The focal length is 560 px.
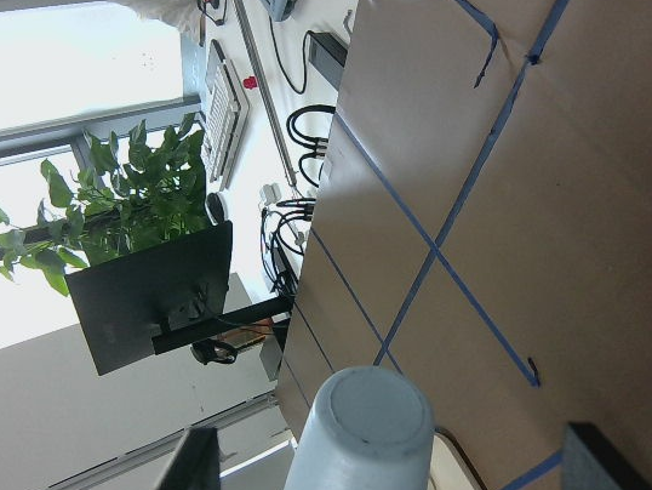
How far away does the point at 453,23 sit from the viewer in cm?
49.9

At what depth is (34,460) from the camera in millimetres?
2322

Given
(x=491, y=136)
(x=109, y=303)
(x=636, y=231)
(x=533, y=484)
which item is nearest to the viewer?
(x=636, y=231)

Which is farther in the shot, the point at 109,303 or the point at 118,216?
the point at 118,216

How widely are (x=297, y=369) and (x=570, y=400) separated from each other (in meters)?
0.791

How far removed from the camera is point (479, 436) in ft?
2.187

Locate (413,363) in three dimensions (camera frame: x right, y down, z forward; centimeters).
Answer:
(11.8, 15.9, 75.8)

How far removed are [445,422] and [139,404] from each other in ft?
6.904

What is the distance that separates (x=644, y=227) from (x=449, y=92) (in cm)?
22.2

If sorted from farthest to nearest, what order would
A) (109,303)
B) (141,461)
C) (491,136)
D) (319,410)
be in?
(141,461)
(109,303)
(491,136)
(319,410)

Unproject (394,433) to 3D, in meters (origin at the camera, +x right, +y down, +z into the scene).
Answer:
(0.033, 0.091, 0.274)

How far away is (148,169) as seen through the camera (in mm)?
3045

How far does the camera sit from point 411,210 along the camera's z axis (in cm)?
65.0

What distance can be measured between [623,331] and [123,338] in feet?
3.538

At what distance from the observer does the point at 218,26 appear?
124.5cm

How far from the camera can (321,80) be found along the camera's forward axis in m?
0.901

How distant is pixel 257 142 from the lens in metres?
1.246

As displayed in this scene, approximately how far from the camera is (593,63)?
38.9 cm

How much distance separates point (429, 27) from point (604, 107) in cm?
20.0

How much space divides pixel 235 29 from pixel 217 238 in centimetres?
43.0

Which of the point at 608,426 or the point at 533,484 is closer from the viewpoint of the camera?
the point at 608,426

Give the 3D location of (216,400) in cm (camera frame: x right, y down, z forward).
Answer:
(-49.8, 70.8, 259.8)

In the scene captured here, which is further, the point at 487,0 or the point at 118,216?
the point at 118,216
